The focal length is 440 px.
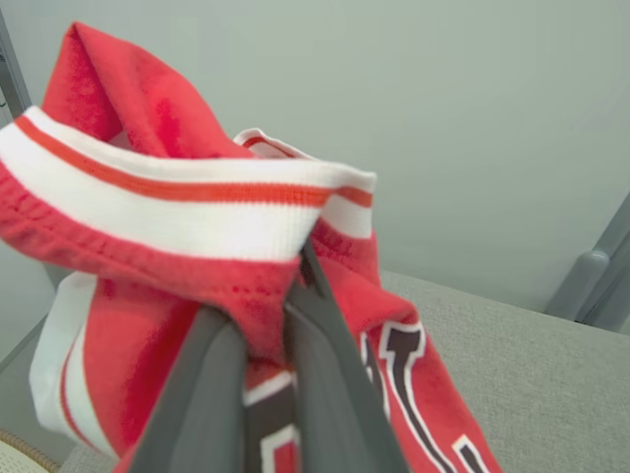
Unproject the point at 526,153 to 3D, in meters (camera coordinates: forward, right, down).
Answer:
(0.603, 0.275, -0.110)

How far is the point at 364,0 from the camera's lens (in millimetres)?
529

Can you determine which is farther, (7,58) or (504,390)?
(7,58)

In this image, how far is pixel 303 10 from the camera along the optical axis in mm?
551

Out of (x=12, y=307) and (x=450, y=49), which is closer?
(x=450, y=49)

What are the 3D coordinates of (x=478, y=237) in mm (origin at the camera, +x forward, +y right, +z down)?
(700, 245, 0)

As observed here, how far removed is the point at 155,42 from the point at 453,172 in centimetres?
48.0

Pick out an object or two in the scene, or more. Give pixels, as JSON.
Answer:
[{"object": "red garment", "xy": [167, 215]}]

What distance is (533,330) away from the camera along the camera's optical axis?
16.68 inches

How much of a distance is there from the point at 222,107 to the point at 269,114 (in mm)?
78

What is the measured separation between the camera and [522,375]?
14.73 inches

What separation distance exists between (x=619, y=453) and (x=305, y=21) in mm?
538

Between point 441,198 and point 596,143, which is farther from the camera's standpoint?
point 441,198

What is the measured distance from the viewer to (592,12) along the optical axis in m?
0.49

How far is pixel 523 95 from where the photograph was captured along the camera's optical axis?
1.831 ft

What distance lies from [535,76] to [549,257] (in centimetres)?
27.8

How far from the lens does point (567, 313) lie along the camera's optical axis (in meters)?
0.73

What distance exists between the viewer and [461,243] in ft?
2.35
